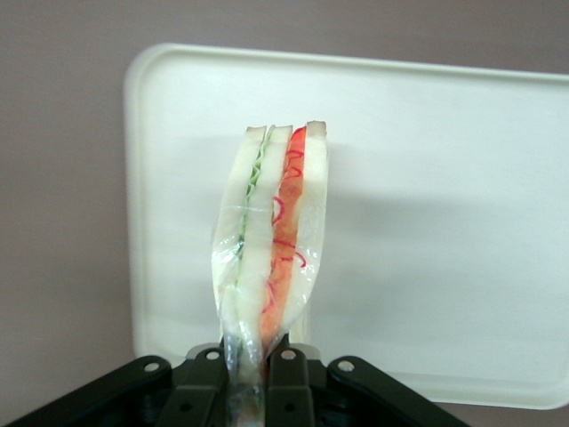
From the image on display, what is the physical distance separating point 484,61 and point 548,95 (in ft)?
0.17

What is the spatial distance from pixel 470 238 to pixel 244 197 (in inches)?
8.21

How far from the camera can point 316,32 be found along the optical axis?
0.24 m

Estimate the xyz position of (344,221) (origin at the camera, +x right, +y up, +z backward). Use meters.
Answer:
(0.045, -0.003, -0.268)

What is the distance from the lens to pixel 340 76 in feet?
0.79

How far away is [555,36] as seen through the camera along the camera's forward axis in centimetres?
23.3

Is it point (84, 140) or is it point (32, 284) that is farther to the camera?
point (32, 284)

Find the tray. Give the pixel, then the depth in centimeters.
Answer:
(444, 178), 25.8 centimeters

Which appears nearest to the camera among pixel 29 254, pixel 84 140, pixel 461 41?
pixel 461 41

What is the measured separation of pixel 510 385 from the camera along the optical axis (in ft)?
0.98

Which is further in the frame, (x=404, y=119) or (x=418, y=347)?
(x=418, y=347)

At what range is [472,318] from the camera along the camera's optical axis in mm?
285

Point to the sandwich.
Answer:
(270,241)

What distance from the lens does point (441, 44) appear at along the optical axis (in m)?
0.24

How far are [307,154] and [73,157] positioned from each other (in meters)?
0.21

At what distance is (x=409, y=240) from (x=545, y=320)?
0.450 ft

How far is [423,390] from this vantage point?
0.30 meters

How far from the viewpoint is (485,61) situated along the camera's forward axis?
23.8 centimetres

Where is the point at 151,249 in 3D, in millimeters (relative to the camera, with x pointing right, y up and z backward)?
(-109, -25, -277)
